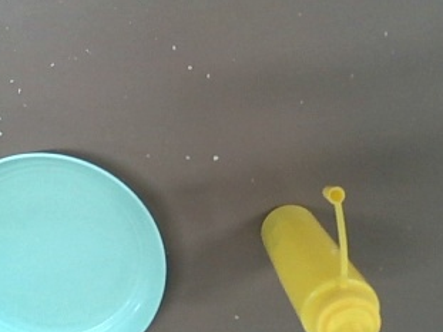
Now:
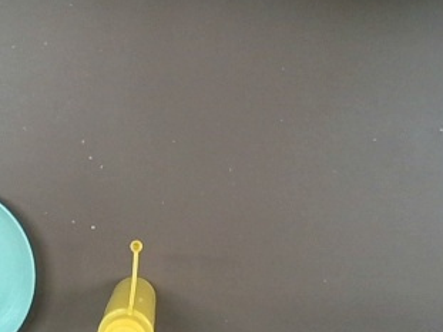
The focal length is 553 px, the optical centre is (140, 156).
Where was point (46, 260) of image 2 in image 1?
[165, 213]
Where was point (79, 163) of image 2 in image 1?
[175, 78]
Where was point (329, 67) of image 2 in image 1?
out of view
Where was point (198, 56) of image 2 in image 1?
out of view
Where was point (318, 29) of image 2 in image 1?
out of view
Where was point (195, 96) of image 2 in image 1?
out of view
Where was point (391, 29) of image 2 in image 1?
out of view
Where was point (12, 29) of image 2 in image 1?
out of view
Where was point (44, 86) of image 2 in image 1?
out of view
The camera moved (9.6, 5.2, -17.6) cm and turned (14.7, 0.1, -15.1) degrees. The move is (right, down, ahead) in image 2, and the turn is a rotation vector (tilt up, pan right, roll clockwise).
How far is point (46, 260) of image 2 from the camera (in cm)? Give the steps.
Same point in image 1: (165, 213)
Lens distortion: small
With the camera's turn undone = (165, 213) rotated by (-14.7, -0.1, 15.1) degrees = (129, 367)
Shift in y = 367 - 260 = 107 px
Pixels from centre = 367 - 156 = 211 px
Depth = (focal length * move down - pixels from centre * move ahead) / shift = (553 * 5.2 - 211 * (-17.6)) / 107 = (2875.6 - (-3713.6)) / 107 = 6589.2 / 107 = 61.6 cm
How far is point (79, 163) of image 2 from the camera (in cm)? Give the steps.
Same point in image 1: (175, 78)
Lens distortion: small
With the camera's turn undone = (175, 78) rotated by (-14.7, -0.1, 15.1) degrees = (174, 231)
Shift in x = 174 - 79 = 95 px
Pixels from centre = 174 - 140 = 34 px
Depth = (focal length * move right - pixels from centre * move ahead) / shift = (553 * 9.6 - 34 * (-17.6)) / 95 = (5308.8 - (-598.4)) / 95 = 5907.2 / 95 = 62.2 cm
